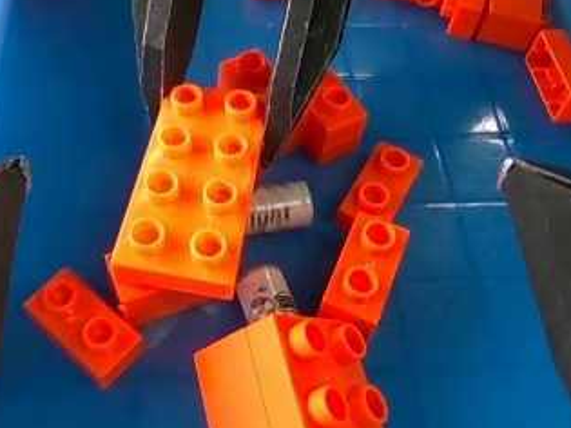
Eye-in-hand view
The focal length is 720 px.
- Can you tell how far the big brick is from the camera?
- The distance from the camera to the big brick is 18.3 cm.
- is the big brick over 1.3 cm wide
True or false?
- true
